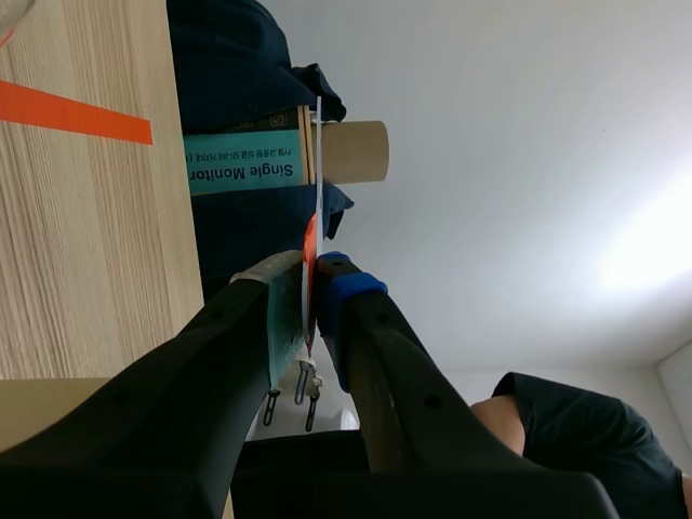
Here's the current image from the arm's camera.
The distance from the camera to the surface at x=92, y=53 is 0.278 m.
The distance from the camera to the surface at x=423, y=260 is 1.472 m.
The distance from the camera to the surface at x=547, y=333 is 1.930 m.
